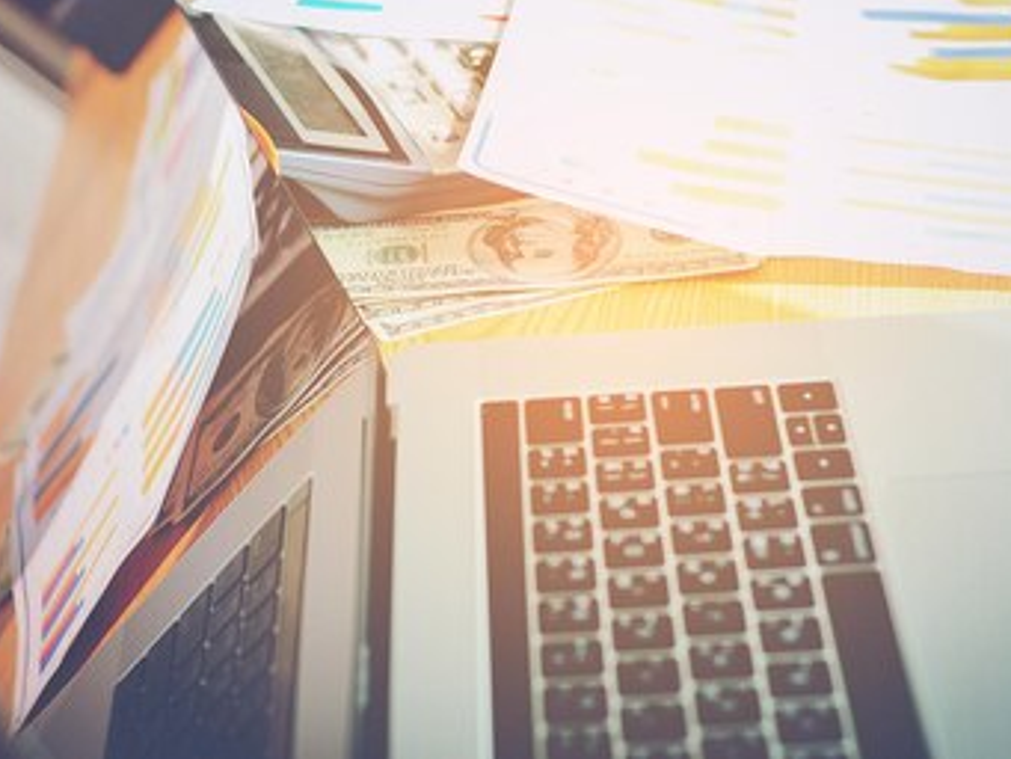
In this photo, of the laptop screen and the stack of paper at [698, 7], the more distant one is the stack of paper.
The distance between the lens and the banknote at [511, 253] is 0.655 m.
